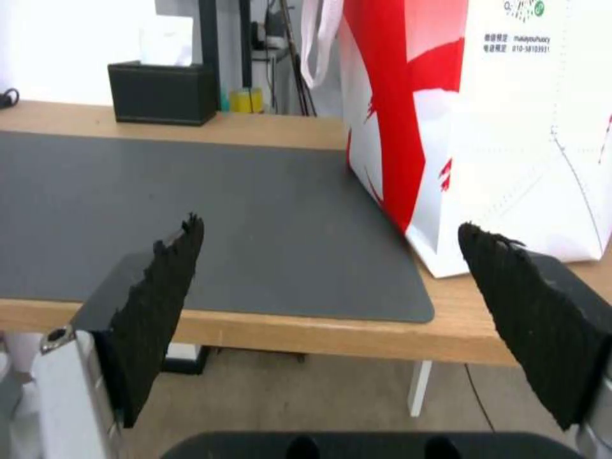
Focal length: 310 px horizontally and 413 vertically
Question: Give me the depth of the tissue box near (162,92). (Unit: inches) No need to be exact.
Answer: 27

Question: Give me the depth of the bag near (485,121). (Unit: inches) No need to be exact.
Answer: 10

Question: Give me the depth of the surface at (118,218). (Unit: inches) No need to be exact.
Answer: 15

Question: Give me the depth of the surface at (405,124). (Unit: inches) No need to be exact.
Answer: 11

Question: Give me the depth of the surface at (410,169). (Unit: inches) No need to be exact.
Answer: 12

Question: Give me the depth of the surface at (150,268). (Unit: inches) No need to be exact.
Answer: 3

